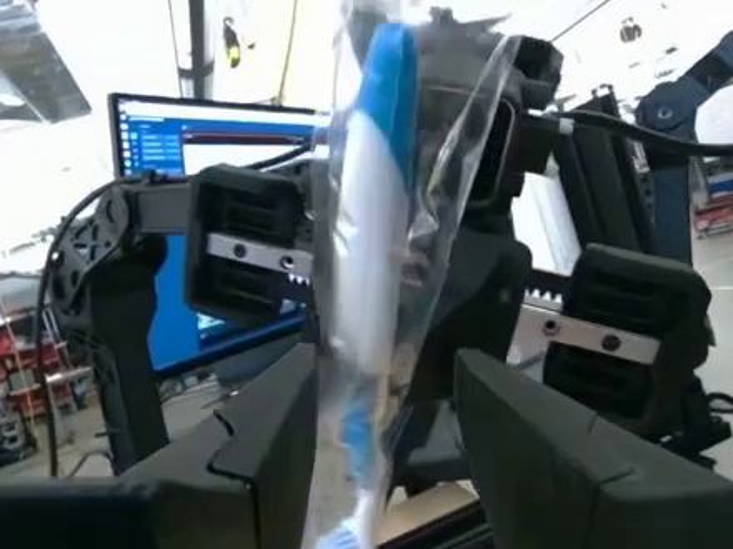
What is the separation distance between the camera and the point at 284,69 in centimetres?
374.2

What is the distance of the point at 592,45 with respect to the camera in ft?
13.622

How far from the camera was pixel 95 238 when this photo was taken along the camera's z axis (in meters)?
0.410

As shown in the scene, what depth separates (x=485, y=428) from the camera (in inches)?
3.53

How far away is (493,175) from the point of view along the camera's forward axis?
202 millimetres

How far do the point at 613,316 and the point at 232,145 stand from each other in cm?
77.9

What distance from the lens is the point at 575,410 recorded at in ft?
0.256

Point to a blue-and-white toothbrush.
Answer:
(365, 220)

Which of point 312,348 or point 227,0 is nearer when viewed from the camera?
point 312,348

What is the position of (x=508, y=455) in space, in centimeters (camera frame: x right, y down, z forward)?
(2.1, 2.7, 8.1)

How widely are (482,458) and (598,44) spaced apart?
4.739 metres

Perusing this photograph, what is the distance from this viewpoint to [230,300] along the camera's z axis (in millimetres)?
221

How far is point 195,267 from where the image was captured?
214 millimetres

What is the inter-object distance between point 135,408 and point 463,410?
427 mm

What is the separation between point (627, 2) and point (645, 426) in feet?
15.299

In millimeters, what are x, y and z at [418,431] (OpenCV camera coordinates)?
(54, 166, 574)

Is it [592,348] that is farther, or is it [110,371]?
[110,371]

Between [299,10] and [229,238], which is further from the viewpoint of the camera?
[299,10]
